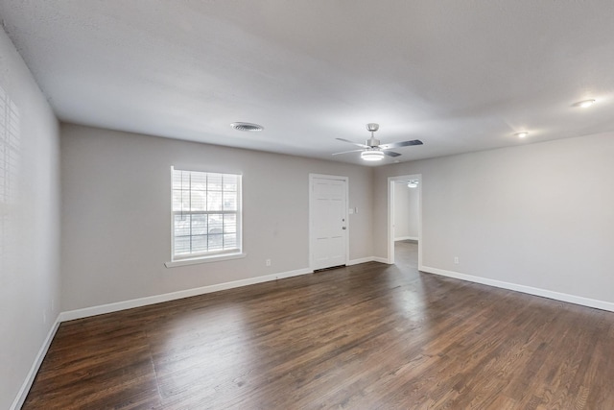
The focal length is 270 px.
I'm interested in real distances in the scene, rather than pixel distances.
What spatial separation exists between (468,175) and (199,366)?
17.4 ft

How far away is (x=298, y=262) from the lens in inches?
223

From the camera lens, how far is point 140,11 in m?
1.46

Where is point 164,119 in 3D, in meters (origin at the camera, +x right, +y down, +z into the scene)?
(-1.72, -1.03, 3.29)

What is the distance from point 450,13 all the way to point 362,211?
558cm

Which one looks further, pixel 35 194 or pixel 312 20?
pixel 35 194

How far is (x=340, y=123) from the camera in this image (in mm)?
3379

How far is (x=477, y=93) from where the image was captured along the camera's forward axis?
2496mm

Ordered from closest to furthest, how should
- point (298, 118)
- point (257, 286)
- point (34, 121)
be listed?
point (34, 121) → point (298, 118) → point (257, 286)

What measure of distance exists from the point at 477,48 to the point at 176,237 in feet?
14.2

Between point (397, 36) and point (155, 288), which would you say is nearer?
point (397, 36)

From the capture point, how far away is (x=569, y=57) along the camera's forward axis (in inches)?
73.9

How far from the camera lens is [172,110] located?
9.82ft

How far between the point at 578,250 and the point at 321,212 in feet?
13.9

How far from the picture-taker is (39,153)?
2.51 metres

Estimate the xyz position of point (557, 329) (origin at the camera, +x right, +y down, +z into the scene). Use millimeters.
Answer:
(2927, 1455, 3184)

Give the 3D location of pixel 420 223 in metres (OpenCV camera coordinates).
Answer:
(2.49, 0.40, 5.97)

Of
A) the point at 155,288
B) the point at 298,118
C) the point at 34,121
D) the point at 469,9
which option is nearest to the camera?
the point at 469,9

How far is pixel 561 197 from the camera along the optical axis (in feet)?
13.7

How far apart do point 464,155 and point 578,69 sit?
338 centimetres

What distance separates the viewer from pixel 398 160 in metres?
6.08

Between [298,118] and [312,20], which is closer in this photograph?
[312,20]

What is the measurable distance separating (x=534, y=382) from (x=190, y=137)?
15.7 feet
